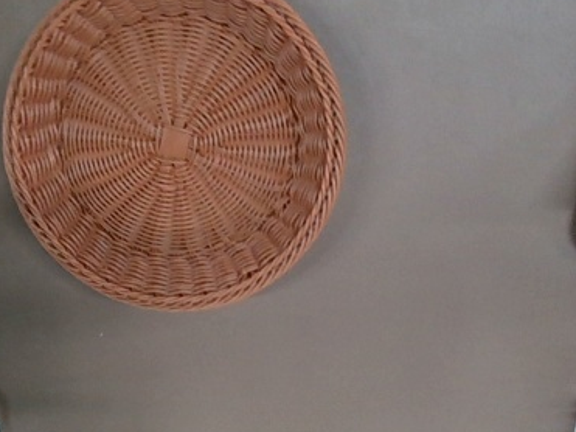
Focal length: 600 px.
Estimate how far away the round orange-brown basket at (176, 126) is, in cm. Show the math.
True size: about 28.7 cm
Edge pixels: (5, 135), (345, 135)
Size in the image = 345 - 5 = 340 px
Depth = focal length * true size / size in the image = 600 * 28.7 / 340 = 50.6 cm
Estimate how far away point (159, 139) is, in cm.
54.1
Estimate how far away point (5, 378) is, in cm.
64.9
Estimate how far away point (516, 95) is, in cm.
53.6
